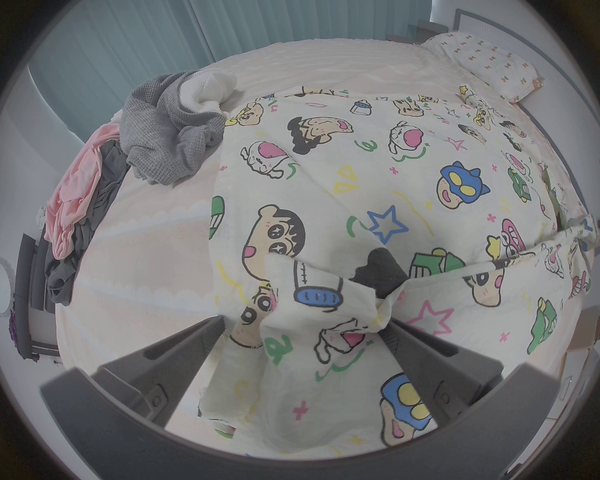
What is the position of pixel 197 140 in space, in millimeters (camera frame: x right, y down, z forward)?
(-105, -104, 136)

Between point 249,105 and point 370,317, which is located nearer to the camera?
point 370,317

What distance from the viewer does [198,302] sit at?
0.10m

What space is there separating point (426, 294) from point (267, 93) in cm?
31.4

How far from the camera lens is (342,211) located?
0.09m

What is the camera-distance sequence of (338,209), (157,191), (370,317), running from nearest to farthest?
(370,317) < (338,209) < (157,191)

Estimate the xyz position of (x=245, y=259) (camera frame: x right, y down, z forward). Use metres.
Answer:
(-0.033, 0.012, 0.098)

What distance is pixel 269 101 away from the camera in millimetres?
152

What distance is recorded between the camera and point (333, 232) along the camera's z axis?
0.09m

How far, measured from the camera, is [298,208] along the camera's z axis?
0.10 metres

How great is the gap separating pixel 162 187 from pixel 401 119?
28.4 cm

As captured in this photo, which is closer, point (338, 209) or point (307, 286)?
point (307, 286)

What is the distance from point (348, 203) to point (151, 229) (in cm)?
19.0

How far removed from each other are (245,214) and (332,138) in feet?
0.31

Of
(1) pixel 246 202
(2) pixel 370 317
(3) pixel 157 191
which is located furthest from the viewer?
(3) pixel 157 191

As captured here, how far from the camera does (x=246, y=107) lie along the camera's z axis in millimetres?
160

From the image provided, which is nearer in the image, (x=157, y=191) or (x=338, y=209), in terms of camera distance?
(x=338, y=209)

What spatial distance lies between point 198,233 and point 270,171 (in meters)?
0.08

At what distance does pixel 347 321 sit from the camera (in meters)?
0.07

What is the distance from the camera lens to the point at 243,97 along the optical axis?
0.21 m

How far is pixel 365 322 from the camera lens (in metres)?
0.07

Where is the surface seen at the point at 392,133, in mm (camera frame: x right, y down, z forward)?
(89, -101, 125)
